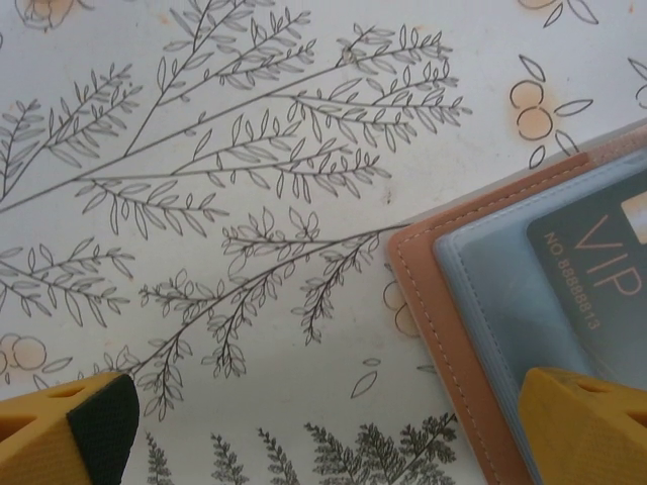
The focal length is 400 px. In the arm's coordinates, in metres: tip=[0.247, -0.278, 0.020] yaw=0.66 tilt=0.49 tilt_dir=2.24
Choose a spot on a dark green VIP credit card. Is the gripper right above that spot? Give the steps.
Dark green VIP credit card: at (589, 245)
Going straight down, the gripper lands at: (327, 374)
Gap right in the picture ≈ 0.066 m
Gap up in the picture ≈ 0.034 m
Picture right, in the arm's axes = (cos(yaw), sin(yaw)) = (cos(0.66), sin(0.66)) = (0.790, 0.613)
Picture up, in the arm's axes = (-sin(yaw), cos(yaw)) = (-0.613, 0.790)
Move = gap right × picture right + gap up × picture up = 0.066 × (0.790, 0.613) + 0.034 × (-0.613, 0.790) = (0.031, 0.067) m
New position = tip + move = (0.247, -0.278) + (0.031, 0.067) = (0.278, -0.211) m
Distance to move = √(0.031² + 0.067²) = 0.074 m
Lined up (within 0.02 m)? 0.074 ≥ 0.02, so no
